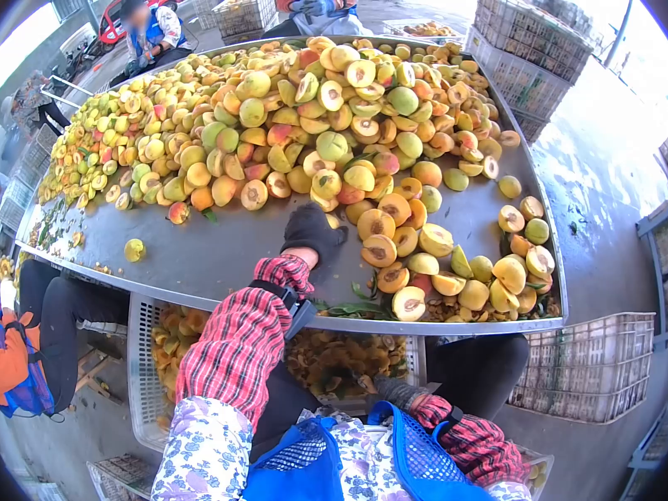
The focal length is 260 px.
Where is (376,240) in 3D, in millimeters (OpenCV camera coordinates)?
(76, -17, 453)

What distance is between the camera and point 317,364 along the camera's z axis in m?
0.616

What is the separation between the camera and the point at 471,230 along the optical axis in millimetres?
511

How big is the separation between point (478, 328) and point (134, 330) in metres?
0.884

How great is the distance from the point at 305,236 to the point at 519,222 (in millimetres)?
471

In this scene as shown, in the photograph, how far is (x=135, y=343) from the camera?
0.568m

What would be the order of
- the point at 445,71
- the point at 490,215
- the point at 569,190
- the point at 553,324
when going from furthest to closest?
the point at 569,190
the point at 445,71
the point at 490,215
the point at 553,324

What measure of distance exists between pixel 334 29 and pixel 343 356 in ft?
4.652

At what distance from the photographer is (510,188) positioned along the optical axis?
51.4cm

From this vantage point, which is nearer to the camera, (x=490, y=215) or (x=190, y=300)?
(x=190, y=300)

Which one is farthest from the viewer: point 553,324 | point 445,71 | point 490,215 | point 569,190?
point 569,190

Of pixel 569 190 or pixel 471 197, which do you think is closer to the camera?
pixel 471 197

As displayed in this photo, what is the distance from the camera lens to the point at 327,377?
1.937 feet

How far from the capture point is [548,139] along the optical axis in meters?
1.194

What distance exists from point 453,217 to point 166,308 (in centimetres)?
91.5

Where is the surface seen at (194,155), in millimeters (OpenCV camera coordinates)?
(-327, -223, 509)

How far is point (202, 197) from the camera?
0.533 meters

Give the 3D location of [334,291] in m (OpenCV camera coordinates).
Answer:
(0.000, 0.076, 0.473)

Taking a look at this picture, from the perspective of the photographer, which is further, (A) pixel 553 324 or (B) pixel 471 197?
(B) pixel 471 197

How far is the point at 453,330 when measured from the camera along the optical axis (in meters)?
0.382

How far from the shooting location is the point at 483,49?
707 millimetres

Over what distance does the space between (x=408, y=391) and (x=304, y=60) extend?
69.9cm

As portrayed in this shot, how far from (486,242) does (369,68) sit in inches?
17.55
